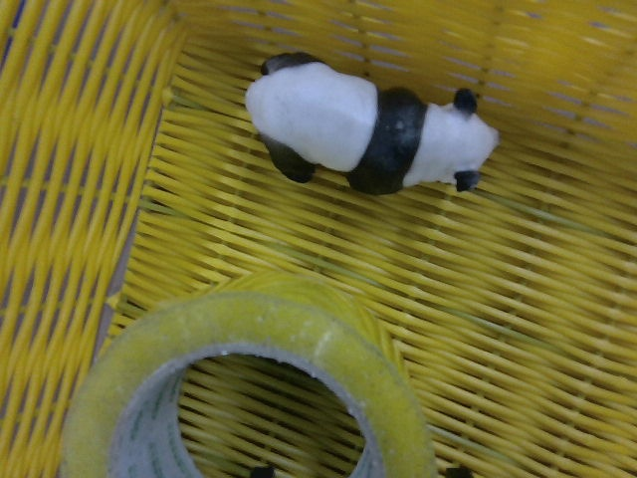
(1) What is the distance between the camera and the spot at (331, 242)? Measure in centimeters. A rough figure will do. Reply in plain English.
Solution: The camera sees the spot at (331, 242) at a depth of 18 cm.
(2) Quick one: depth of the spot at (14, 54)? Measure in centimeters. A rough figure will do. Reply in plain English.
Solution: The spot at (14, 54) sits 14 cm from the camera.
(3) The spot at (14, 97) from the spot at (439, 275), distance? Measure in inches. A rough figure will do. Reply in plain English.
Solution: A straight line from the spot at (14, 97) to the spot at (439, 275) would be 6 in long.
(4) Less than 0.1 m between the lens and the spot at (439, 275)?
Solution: No.
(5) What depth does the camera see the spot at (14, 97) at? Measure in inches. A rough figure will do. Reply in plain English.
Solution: In this image, the depth of the spot at (14, 97) is roughly 5 in.
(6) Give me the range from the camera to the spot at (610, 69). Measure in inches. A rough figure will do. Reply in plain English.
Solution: Looking through the camera, the spot at (610, 69) is about 5 in away.
